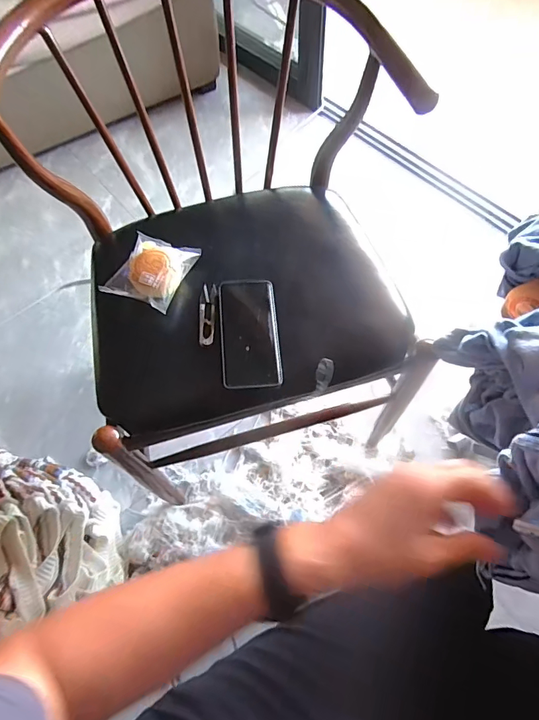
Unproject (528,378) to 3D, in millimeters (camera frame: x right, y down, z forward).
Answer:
(240, 18, 399)

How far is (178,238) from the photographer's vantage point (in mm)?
669

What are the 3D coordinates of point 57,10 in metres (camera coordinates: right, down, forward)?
(-0.266, -0.438, 0.538)

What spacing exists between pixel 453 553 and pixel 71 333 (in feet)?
3.272

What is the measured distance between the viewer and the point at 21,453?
956 millimetres

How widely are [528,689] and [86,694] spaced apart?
44.9cm

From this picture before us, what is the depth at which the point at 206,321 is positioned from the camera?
589mm

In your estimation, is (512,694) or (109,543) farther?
(109,543)

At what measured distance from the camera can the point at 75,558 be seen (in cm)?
76.2

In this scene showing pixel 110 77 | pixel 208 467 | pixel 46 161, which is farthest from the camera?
pixel 46 161

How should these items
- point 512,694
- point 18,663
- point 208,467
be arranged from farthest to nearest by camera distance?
point 208,467 → point 512,694 → point 18,663

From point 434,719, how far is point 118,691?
38.1 centimetres

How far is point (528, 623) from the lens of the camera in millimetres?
717

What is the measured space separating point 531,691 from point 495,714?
44mm

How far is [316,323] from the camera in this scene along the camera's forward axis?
585 mm

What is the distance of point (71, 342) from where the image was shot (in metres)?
1.050

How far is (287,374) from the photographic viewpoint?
0.550m

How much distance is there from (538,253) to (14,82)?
1465 mm

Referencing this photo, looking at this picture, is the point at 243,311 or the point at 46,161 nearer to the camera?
the point at 243,311

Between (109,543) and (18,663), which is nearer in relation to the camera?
(18,663)

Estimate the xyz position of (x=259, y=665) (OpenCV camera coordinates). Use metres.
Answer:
(-0.010, 0.332, 0.468)

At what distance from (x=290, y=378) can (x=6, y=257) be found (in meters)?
1.047

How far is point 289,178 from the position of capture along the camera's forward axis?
1.456 m
